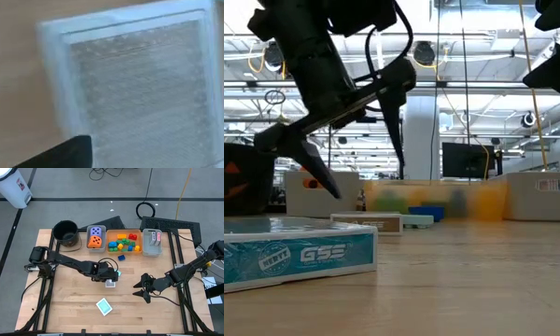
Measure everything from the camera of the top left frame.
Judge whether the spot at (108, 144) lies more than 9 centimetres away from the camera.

yes

